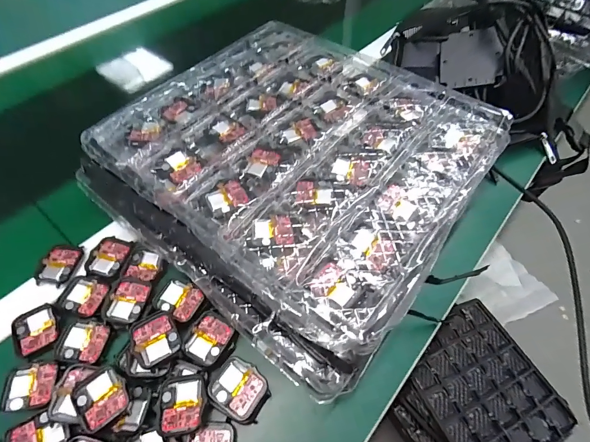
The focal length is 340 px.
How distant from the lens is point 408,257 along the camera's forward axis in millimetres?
273

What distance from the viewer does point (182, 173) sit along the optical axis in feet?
1.102

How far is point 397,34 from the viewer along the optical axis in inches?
21.02

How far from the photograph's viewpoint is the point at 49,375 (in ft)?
0.946

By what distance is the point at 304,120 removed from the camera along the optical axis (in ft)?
1.226

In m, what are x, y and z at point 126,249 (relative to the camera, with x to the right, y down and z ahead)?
(-0.180, 0.031, 0.357)

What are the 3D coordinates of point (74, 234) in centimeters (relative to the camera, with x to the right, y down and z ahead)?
(-25.5, 1.5, 38.8)

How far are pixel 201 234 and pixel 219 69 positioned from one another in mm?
245

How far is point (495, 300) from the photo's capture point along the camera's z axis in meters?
1.083

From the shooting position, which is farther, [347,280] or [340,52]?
[340,52]

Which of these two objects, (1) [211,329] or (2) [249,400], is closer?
(2) [249,400]

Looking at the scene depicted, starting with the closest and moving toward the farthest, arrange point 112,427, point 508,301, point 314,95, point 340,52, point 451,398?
point 112,427
point 314,95
point 340,52
point 451,398
point 508,301

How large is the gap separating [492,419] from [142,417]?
78.6 centimetres

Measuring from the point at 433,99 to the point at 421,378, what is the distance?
66.0cm

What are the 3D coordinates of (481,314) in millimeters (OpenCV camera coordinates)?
(493, 246, 887)

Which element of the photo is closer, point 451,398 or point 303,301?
point 303,301

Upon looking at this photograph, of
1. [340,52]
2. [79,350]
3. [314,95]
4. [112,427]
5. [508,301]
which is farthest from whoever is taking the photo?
[508,301]

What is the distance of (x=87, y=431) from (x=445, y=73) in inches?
21.73

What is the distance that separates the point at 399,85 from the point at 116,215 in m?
0.358

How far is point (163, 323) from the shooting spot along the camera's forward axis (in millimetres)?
297

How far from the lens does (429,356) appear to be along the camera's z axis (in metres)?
0.817

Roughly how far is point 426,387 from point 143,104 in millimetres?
809

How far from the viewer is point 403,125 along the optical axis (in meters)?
0.372
